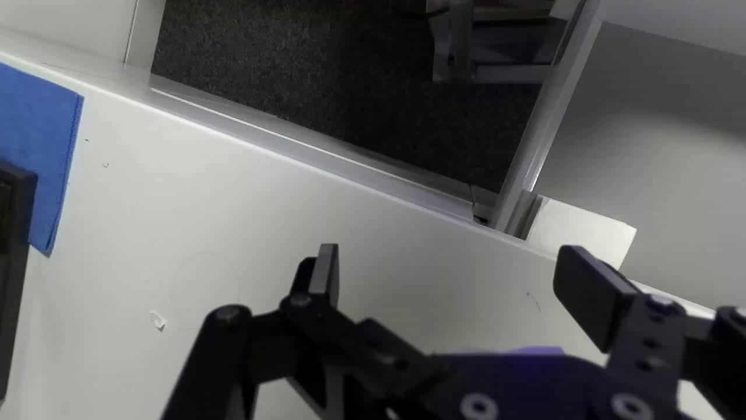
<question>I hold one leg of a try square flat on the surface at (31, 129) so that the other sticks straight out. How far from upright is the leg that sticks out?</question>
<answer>~1 deg</answer>
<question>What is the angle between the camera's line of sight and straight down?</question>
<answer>~15 deg</answer>
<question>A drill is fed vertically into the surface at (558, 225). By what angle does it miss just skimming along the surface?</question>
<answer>~85 deg</answer>
